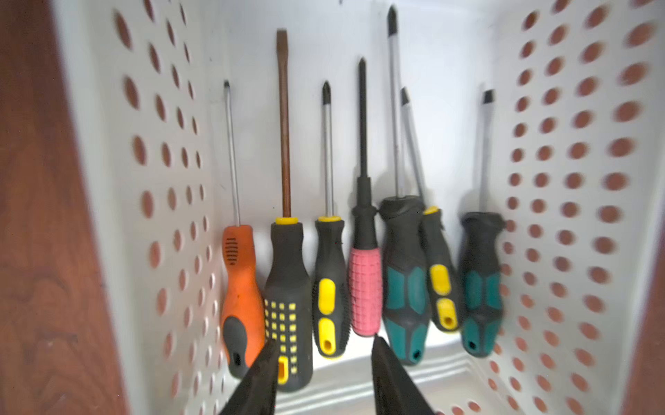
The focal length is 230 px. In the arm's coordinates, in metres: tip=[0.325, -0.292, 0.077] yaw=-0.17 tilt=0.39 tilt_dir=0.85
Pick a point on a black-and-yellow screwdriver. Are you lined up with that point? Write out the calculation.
Black-and-yellow screwdriver: at (331, 287)
Spot straight below the gripper: (310, 296)
Gap right in the image ≈ 0.013 m
Gap up in the image ≈ 0.003 m
Image right, in the arm's axes = (cos(yaw), sin(yaw)) = (cos(-0.17), sin(-0.17)) = (0.986, -0.169)
Image up, in the arm's axes = (-sin(yaw), cos(yaw)) = (0.169, 0.986)
Move = gap right × image right + gap up × image up = 0.013 × (0.986, -0.169) + 0.003 × (0.169, 0.986) = (0.013, 0.001) m
Goal = tip + move = (0.325, -0.292) + (0.013, 0.001) = (0.338, -0.291) m
Length of the move = √(0.013² + 0.001²) = 0.013 m
Lined up (within 0.02 m)? 0.013 < 0.02, so yes
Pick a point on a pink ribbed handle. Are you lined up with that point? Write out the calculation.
Pink ribbed handle: at (365, 283)
Spot straight below the gripper: (310, 296)
Gap right in the image ≈ 0.035 m
Gap up in the image ≈ 0.004 m
Image right, in the arm's axes = (cos(yaw), sin(yaw)) = (cos(-0.17), sin(-0.17)) = (0.986, -0.169)
Image up, in the arm's axes = (-sin(yaw), cos(yaw)) = (0.169, 0.986)
Move = gap right × image right + gap up × image up = 0.035 × (0.986, -0.169) + 0.004 × (0.169, 0.986) = (0.035, -0.002) m
Goal = tip + move = (0.325, -0.292) + (0.035, -0.002) = (0.360, -0.294) m
Length of the move = √(0.035² + (-0.002)²) = 0.035 m
Lined up (within 0.02 m)? 0.035 ≥ 0.02, so no
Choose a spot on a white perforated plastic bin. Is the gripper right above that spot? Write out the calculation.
White perforated plastic bin: at (569, 58)
Spot straight below the gripper: (310, 296)
Gap right in the image ≈ 0.131 m
Gap up in the image ≈ 0.120 m
Image right, in the arm's axes = (cos(yaw), sin(yaw)) = (cos(-0.17), sin(-0.17)) = (0.986, -0.169)
Image up, in the arm's axes = (-sin(yaw), cos(yaw)) = (0.169, 0.986)
Move = gap right × image right + gap up × image up = 0.131 × (0.986, -0.169) + 0.120 × (0.169, 0.986) = (0.149, 0.096) m
Goal = tip + move = (0.325, -0.292) + (0.149, 0.096) = (0.474, -0.196) m
Length of the move = √(0.149² + 0.096²) = 0.177 m
Lined up (within 0.02 m)? 0.177 ≥ 0.02, so no
